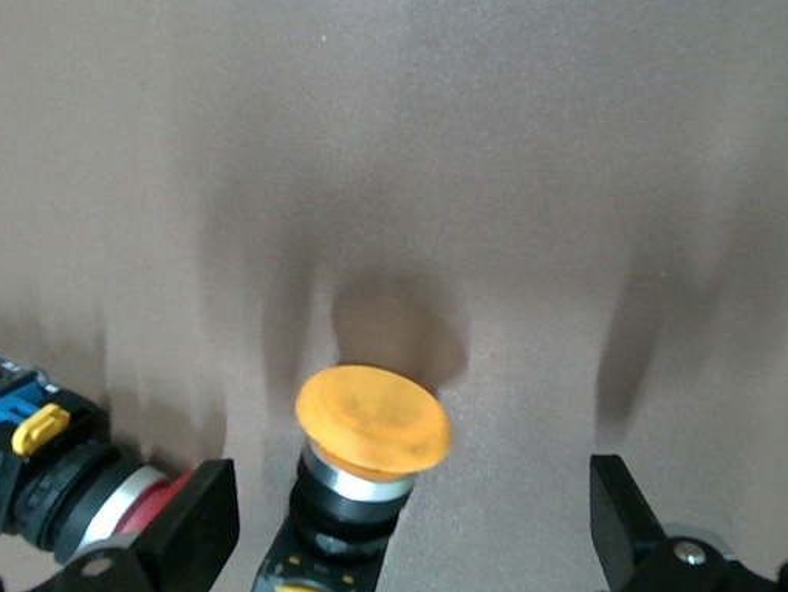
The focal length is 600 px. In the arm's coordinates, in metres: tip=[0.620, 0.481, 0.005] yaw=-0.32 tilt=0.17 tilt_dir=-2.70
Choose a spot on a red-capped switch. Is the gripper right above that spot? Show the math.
Red-capped switch: at (50, 471)
Going straight down, the gripper lands at: (414, 467)
Offset right in the image ~ -0.089 m
Offset up in the image ~ 0.008 m
Image right, in the arm's axes = (cos(yaw), sin(yaw)) = (cos(-0.32), sin(-0.32)) = (0.949, -0.315)
Image up, in the arm's axes = (-sin(yaw), cos(yaw)) = (0.315, 0.949)
Move = offset right * image right + offset up * image up = -0.089 * (0.949, -0.315) + 0.008 * (0.315, 0.949) = (-0.082, 0.036) m
New position = tip + move = (0.620, 0.481) + (-0.082, 0.036) = (0.538, 0.517) m
Distance to move = sqrt((-0.082)**2 + 0.036**2) = 0.090 m
Lined up (within 0.02 m)? 0.090 >= 0.02, so no
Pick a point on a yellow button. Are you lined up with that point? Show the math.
Yellow button: at (367, 431)
Going straight down, the gripper lands at: (414, 467)
Offset right in the image ~ -0.005 m
Offset up in the image ~ 0.026 m
Image right, in the arm's axes = (cos(yaw), sin(yaw)) = (cos(-0.32), sin(-0.32)) = (0.949, -0.315)
Image up, in the arm's axes = (-sin(yaw), cos(yaw)) = (0.315, 0.949)
Move = offset right * image right + offset up * image up = -0.005 * (0.949, -0.315) + 0.026 * (0.315, 0.949) = (0.003, 0.026) m
New position = tip + move = (0.620, 0.481) + (0.003, 0.026) = (0.623, 0.507) m
Distance to move = sqrt(0.003**2 + 0.026**2) = 0.026 m
Lined up (within 0.02 m)? 0.026 >= 0.02, so no
